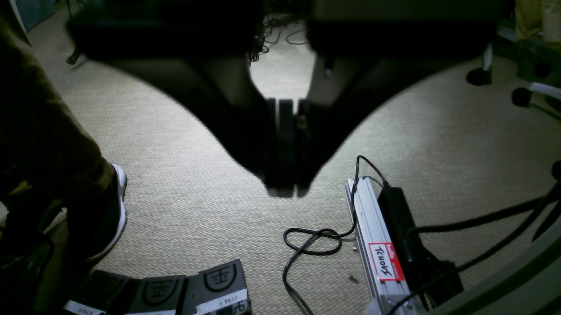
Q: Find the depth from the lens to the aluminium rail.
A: 507mm
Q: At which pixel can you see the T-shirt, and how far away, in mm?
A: no T-shirt in this image
